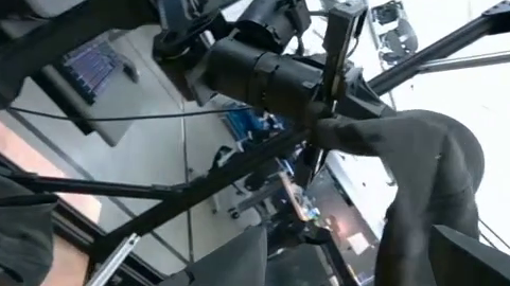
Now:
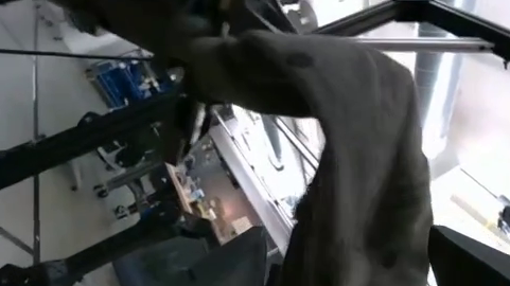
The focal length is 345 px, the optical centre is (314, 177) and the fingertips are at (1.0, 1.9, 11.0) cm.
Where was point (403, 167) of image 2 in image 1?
[446, 184]
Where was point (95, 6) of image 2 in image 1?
[263, 103]
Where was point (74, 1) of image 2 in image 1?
[252, 101]
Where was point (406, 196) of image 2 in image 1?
[451, 200]
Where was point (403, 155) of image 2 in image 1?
[445, 177]
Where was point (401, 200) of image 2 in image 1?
[448, 203]
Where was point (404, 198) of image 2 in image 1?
[450, 202]
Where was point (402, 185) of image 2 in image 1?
[447, 194]
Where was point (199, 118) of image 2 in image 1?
[319, 156]
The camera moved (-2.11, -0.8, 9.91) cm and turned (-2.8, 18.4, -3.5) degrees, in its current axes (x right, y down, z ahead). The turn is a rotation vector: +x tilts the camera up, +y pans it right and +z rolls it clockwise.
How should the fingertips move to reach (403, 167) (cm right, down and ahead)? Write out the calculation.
In image 1: (446, 184)
Lens distortion: small
With the camera's turn undone = (446, 184) rotated by (2.8, -18.4, 3.5) degrees = (329, 171)
Parallax in x = 329 - 403 = -74 px
Pixels from centre = 329 - 314 = 15 px
Depth = (focal length * move right - pixels from centre * move ahead) / parallax = (345 * (-2.11) - 15 * 9.91) / (-74) = (-727.95 - 148.65) / (-74) = -876.6 / (-74) = 11.8 cm
Right of the camera = (x - centre x) * depth / focal length = (403 - 314) * 11.8 / 345 = 3.0 cm
Down from the camera = (y - centre y) * depth / focal length = (167 - 177) * 11.8 / 345 = -0.3 cm
Offset = (right, down, depth) - fingertips = (3.0, -0.3, 11.8) - (1.0, 1.9, 11.0) = (2.0, -2.2, 0.8) cm
Between the fingers? no
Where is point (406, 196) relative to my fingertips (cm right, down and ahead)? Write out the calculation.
In image 1: (451, 200)
Lens distortion: small
With the camera's turn undone = (451, 200) rotated by (2.8, -18.4, 3.5) degrees = (333, 186)
Parallax in x = 333 - 406 = -73 px
Pixels from centre = 333 - 314 = 19 px
Depth = (focal length * move right - pixels from centre * move ahead) / parallax = (345 * (-2.11) - 19 * 9.91) / (-73) = (-727.95 - 188.29) / (-73) = -916.24 / (-73) = 12.6 cm
Right of the camera = (x - centre x) * depth / focal length = (406 - 314) * 12.6 / 345 = 3.4 cm
Down from the camera = (y - centre y) * depth / focal length = (196 - 177) * 12.6 / 345 = 0.7 cm
Offset = (right, down, depth) - fingertips = (3.4, 0.7, 12.6) - (1.0, 1.9, 11.0) = (2.4, -1.2, 1.6) cm
Between the fingers? no
